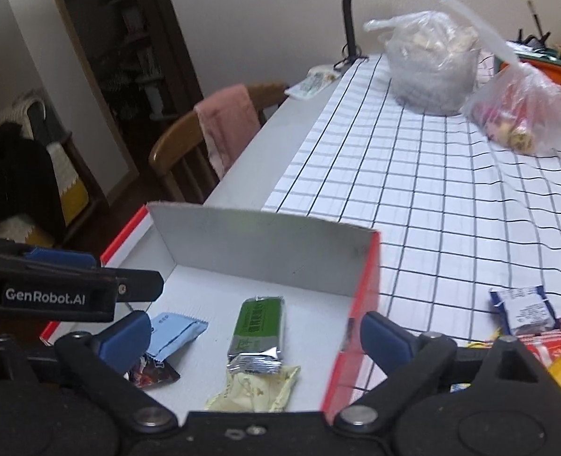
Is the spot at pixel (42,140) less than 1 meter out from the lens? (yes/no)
No
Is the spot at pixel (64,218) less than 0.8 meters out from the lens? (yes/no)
No
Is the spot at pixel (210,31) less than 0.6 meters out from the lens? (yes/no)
No
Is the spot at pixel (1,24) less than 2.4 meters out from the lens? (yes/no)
Yes
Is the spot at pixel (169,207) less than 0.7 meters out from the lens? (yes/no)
Yes
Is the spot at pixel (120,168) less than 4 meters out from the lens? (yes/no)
Yes
